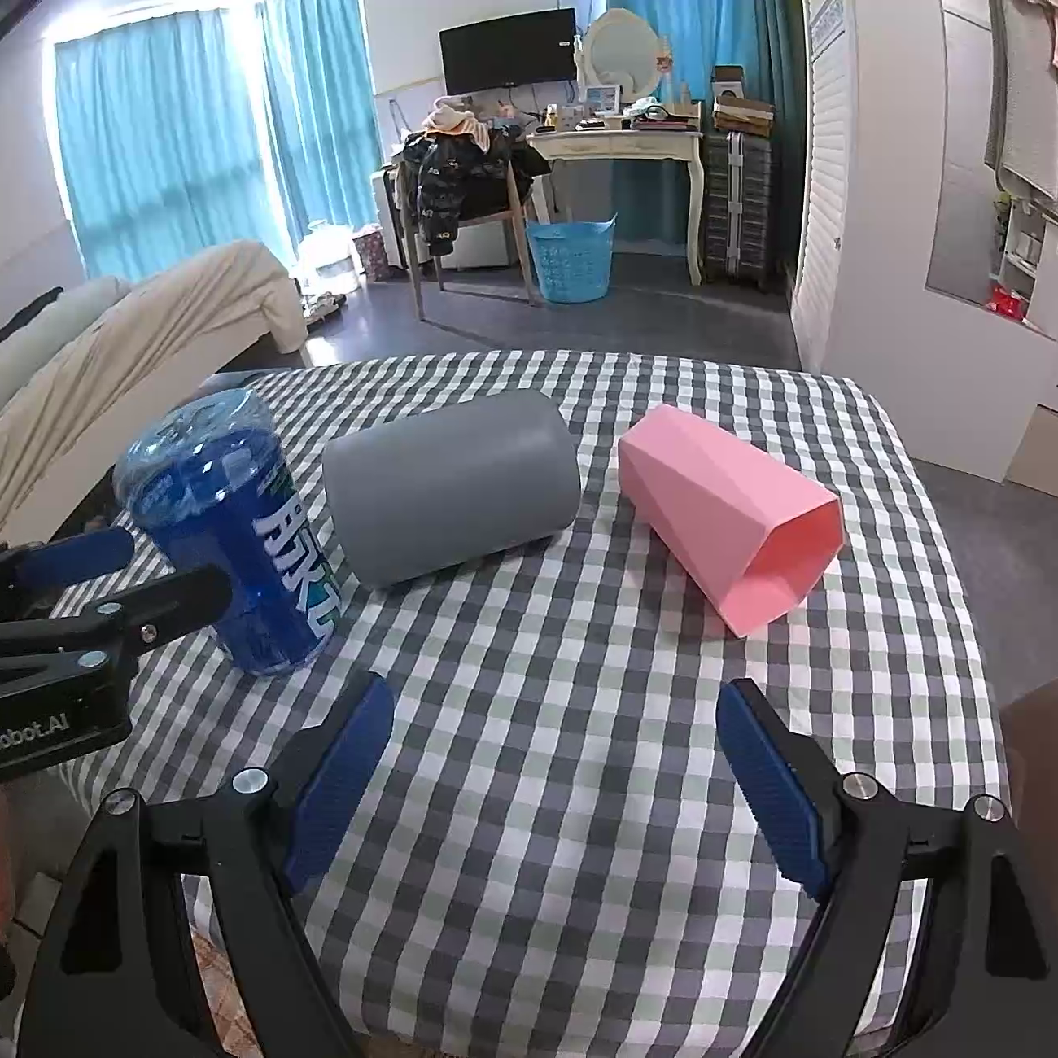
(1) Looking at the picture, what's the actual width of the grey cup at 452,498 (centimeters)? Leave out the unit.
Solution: 6.9
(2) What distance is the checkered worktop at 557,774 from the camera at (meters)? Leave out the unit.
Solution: 0.166
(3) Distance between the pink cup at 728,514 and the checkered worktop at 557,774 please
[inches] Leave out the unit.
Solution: 4.4
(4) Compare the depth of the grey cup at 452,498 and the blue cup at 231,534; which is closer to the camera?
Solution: blue cup
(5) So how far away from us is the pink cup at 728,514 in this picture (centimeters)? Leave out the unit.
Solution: 17.0
